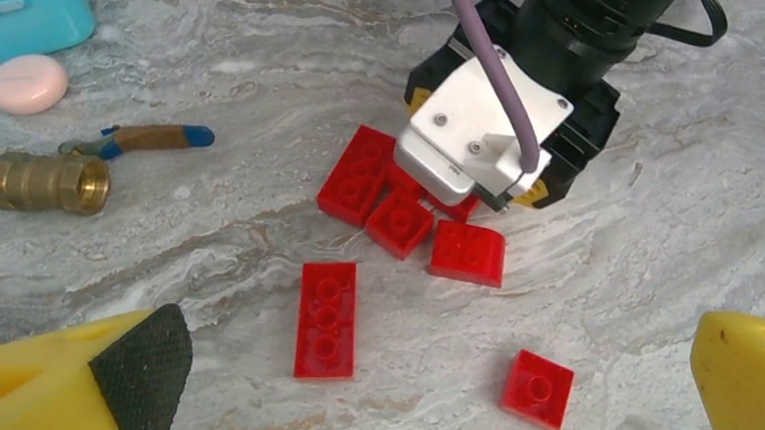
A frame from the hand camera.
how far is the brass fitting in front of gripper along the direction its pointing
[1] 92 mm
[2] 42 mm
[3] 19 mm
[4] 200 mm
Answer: [4]
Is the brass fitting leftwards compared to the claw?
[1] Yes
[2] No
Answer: [1]
